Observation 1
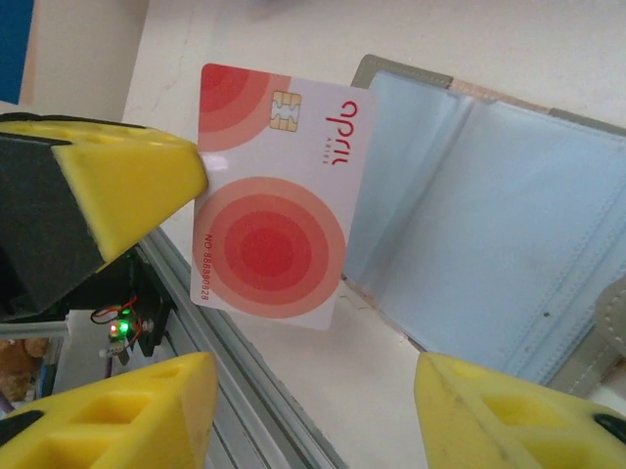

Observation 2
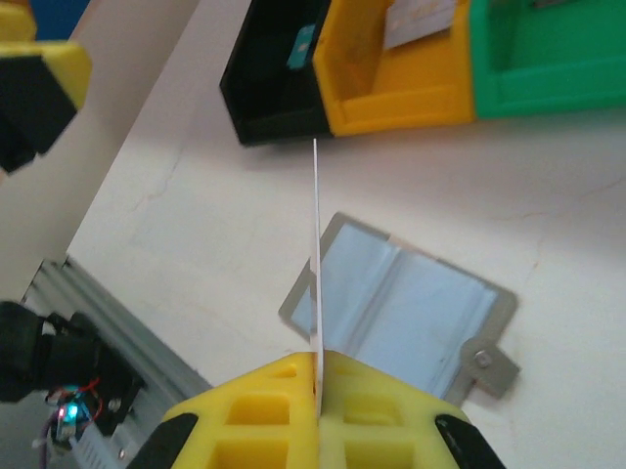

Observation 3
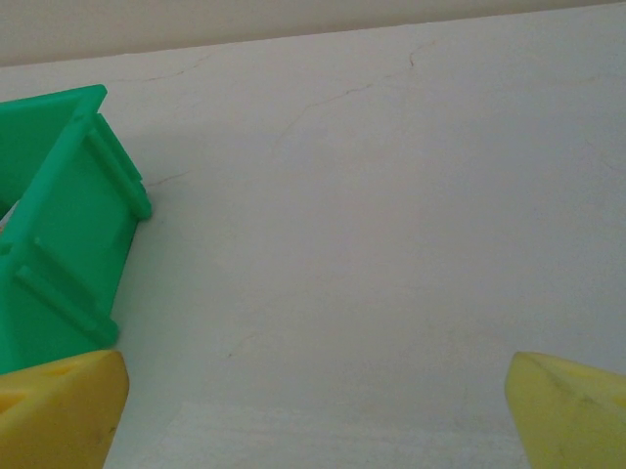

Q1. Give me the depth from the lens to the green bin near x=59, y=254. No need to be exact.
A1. 166 mm

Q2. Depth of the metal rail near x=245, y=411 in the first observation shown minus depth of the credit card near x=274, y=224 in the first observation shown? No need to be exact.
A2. 125 mm

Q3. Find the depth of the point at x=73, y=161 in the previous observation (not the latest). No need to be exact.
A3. 674 mm

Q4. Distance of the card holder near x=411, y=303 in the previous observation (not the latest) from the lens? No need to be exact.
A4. 265 mm

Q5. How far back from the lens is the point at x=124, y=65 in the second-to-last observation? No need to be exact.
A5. 695 mm

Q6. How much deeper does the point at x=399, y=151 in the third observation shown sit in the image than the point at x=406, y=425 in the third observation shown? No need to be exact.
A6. 109 mm

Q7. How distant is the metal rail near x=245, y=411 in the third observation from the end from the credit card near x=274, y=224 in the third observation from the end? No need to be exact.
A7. 176 mm

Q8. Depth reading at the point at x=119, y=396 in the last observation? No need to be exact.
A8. 93 mm

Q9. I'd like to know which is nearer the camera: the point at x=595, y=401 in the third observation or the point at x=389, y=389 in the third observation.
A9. the point at x=595, y=401 in the third observation

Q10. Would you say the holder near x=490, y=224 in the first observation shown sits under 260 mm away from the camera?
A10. yes

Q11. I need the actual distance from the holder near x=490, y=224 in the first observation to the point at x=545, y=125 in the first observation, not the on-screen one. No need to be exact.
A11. 38 mm

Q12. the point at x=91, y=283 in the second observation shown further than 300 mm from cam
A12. yes

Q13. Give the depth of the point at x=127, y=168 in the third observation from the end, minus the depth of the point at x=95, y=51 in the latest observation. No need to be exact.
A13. -350 mm

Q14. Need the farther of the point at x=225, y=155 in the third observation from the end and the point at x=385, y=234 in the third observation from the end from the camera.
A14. the point at x=385, y=234 in the third observation from the end

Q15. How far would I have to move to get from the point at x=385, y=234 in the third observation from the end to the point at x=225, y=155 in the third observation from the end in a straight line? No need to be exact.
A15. 83 mm

